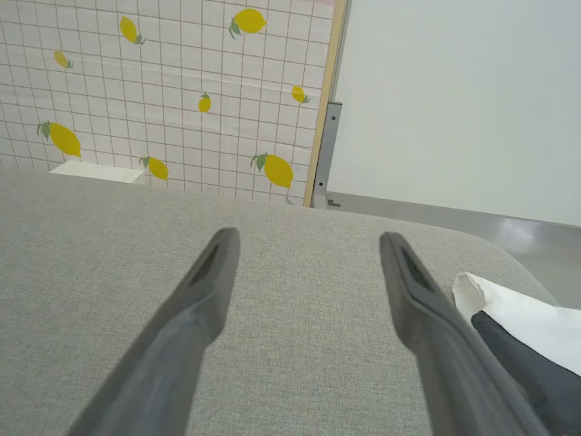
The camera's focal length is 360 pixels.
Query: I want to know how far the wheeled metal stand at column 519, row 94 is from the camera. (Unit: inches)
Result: Maybe 39.0 inches.
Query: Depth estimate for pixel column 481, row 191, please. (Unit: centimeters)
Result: The camera is 114.6 centimeters from pixel column 481, row 191.
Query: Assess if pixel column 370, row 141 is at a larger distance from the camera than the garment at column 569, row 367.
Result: yep
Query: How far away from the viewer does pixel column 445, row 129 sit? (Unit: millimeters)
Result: The depth is 1051 millimeters.
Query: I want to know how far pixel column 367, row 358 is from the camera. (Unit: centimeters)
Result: Its depth is about 27.3 centimeters.
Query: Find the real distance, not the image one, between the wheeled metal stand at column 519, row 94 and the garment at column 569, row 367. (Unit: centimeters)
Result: My estimate is 98.5 centimeters.
